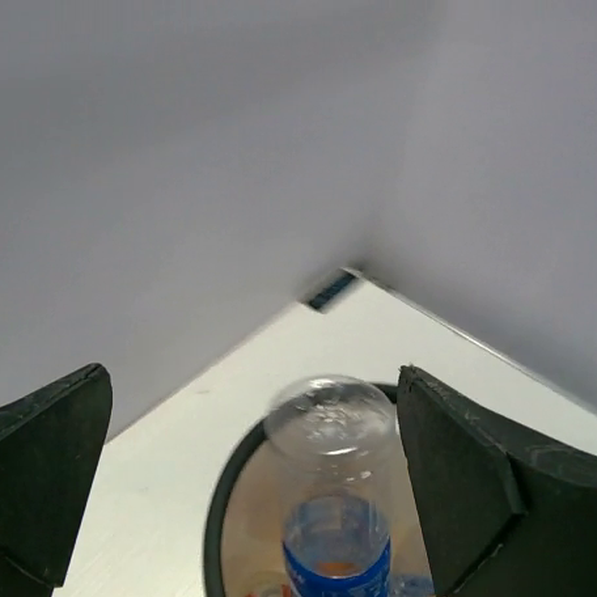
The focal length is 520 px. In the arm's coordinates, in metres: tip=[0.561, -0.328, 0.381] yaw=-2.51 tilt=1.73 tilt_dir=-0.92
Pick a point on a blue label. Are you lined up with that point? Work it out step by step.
Blue label: at (335, 589)
Where the gripper would land if lowered vertically: (230, 567)
Error right in the picture ≈ 0.059 m
Error up in the picture ≈ 0.011 m, after correcting for the viewing angle (in raw pixels, the point is below the landing spot)
Picture right, in the arm's axes = (cos(yaw), sin(yaw)) = (cos(-2.51), sin(-2.51)) = (-0.807, -0.590)
Picture up, in the arm's axes = (-sin(yaw), cos(yaw)) = (0.590, -0.807)
Move = error right × picture right + error up × picture up = 0.059 × (-0.807, -0.590) + 0.011 × (0.590, -0.807) = (-0.041, -0.044) m
New position = tip + move = (0.561, -0.328) + (-0.041, -0.044) = (0.520, -0.372) m
Distance to move = √((-0.041)² + (-0.044)²) = 0.060 m
Lined up (within 0.02 m)? 0.060 ≥ 0.02, so no
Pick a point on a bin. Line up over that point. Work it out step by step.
Bin: at (216, 503)
Where the gripper would land if lowered vertically: (230, 567)
Error right in the picture ≈ -0.009 m
Error up in the picture ≈ 0.025 m
Picture right, in the arm's axes = (cos(yaw), sin(yaw)) = (cos(-2.51), sin(-2.51)) = (-0.807, -0.590)
Picture up, in the arm's axes = (-sin(yaw), cos(yaw)) = (0.590, -0.807)
Move = error right × picture right + error up × picture up = -0.009 × (-0.807, -0.590) + 0.025 × (0.590, -0.807) = (0.022, -0.015) m
New position = tip + move = (0.561, -0.328) + (0.022, -0.015) = (0.583, -0.343) m
Distance to move = √(0.022² + (-0.015)²) = 0.027 m
Lined up before moving (within 0.02 m)? 0.027 ≥ 0.02, so no
